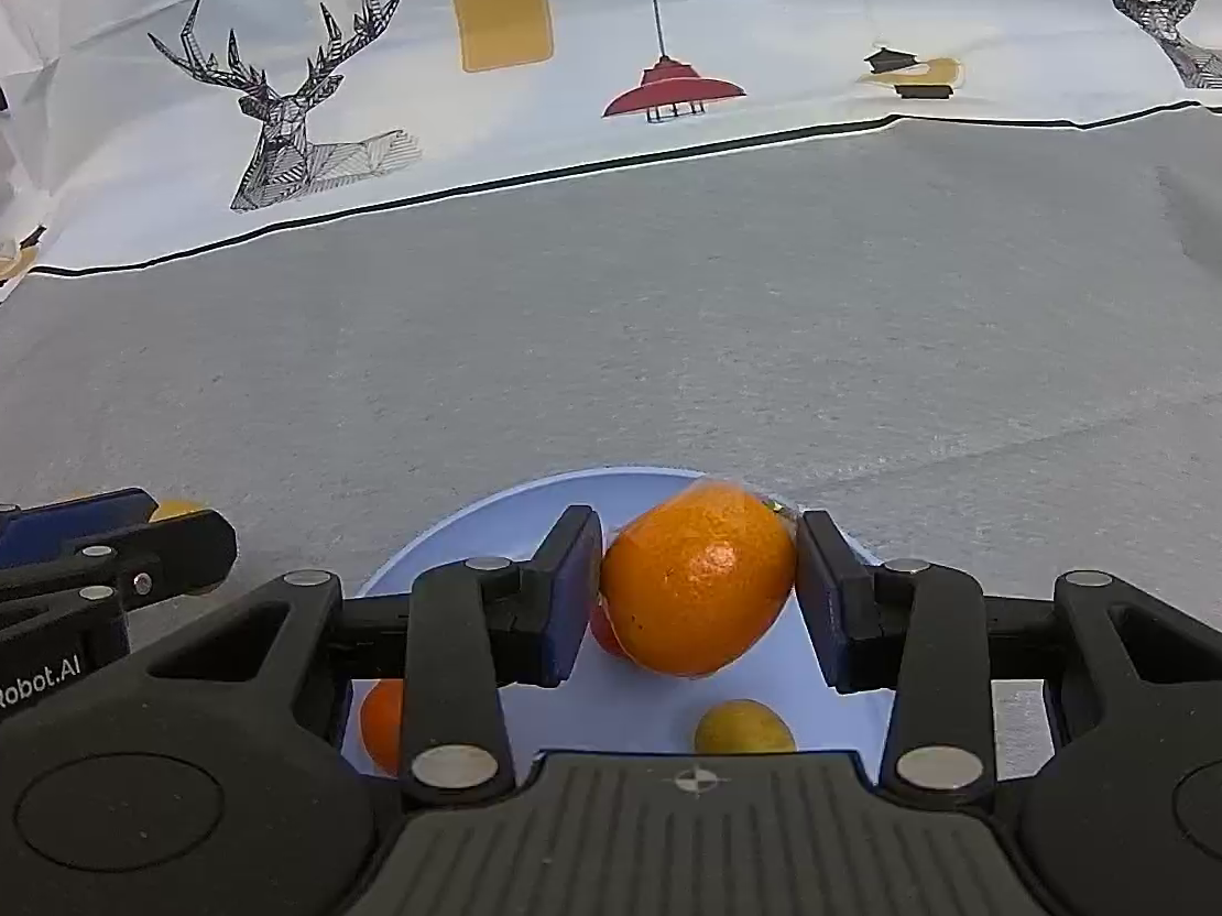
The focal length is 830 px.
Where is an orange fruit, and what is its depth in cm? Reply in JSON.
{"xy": [697, 573], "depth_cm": 13.0}
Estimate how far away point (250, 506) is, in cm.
30.2
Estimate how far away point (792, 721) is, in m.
0.23
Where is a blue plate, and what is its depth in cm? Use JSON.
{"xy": [611, 702], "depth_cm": 24.1}
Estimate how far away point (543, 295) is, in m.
0.37
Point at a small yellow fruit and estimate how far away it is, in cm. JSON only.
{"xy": [740, 727], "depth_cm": 21.2}
